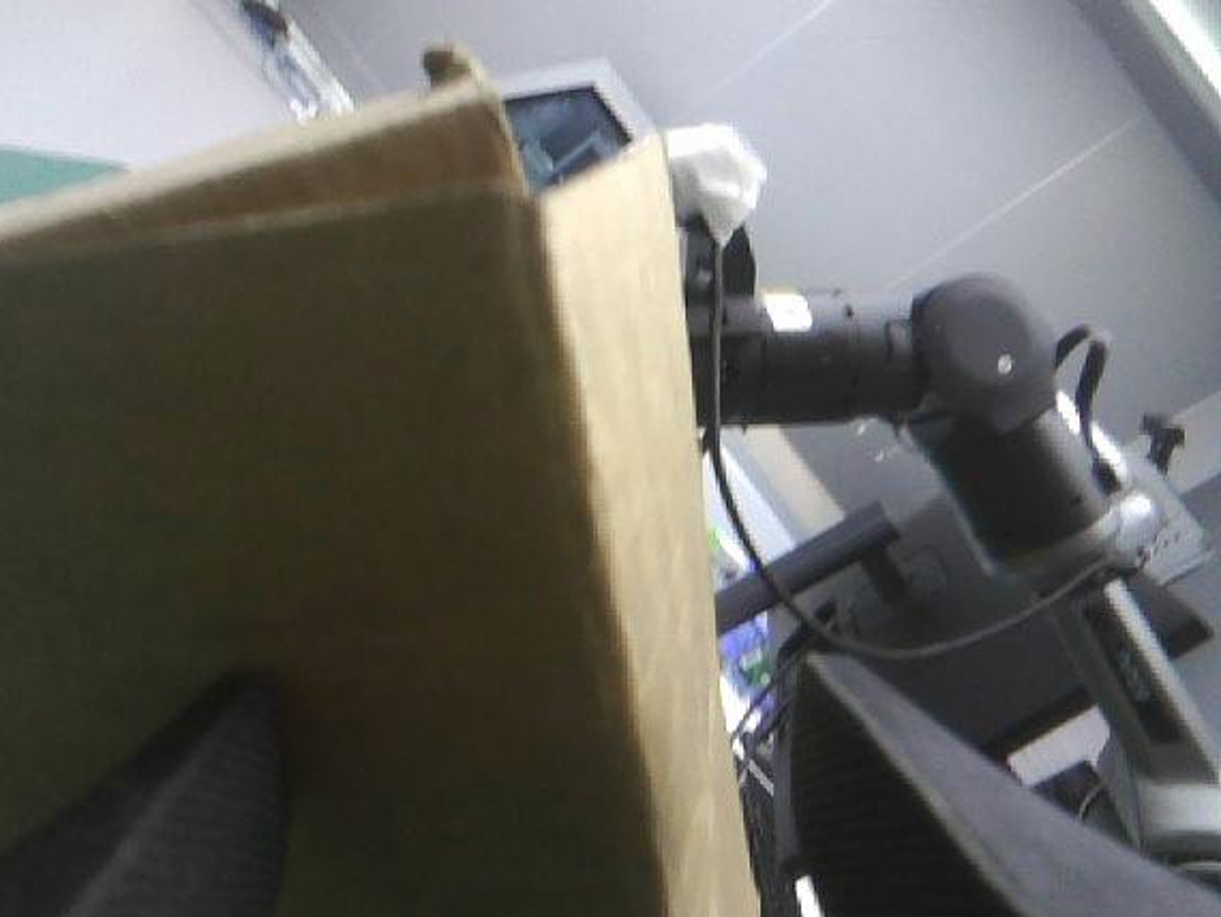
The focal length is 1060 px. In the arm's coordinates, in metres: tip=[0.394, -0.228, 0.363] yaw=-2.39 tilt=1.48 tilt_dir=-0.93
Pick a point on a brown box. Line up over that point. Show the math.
Brown box: at (279, 470)
Spot straight below the gripper: (384, 838)
Offset right in the picture ≈ -0.043 m
Offset up in the picture ≈ 0.003 m
Picture right, in the arm's axes = (cos(yaw), sin(yaw)) = (cos(-2.39), sin(-2.39)) = (-0.731, -0.683)
Picture up, in the arm's axes = (-sin(yaw), cos(yaw)) = (0.683, -0.731)
Move = offset right × picture right + offset up × picture up = -0.043 × (-0.731, -0.683) + 0.003 × (0.683, -0.731) = (0.033, 0.027) m
Goal = tip + move = (0.394, -0.228) + (0.033, 0.027) = (0.427, -0.201) m
Distance to move = √(0.033² + 0.027²) = 0.043 m
Lined up already (within 0.02 m)? 0.043 ≥ 0.02, so no
